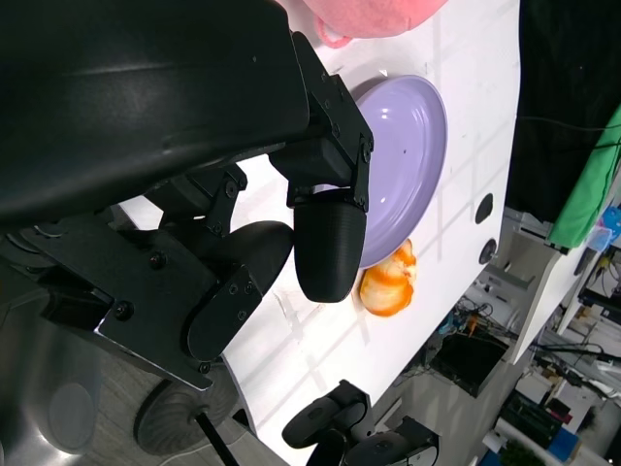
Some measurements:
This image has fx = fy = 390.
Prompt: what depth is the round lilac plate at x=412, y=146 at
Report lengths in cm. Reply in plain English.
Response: In camera coordinates, the round lilac plate at x=412, y=146 has a depth of 42.9 cm.

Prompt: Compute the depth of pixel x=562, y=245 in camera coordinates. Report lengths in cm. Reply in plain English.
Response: Pixel x=562, y=245 appears at a camera distance of 99.2 cm.

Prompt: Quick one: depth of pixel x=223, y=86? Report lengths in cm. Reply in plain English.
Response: The z-distance from the camera to pixel x=223, y=86 is 7.1 cm.

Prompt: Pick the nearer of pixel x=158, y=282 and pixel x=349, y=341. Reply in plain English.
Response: When pixel x=158, y=282 and pixel x=349, y=341 are compared by distance to the camera, the closer is pixel x=158, y=282.

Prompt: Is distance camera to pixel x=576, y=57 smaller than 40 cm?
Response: No.

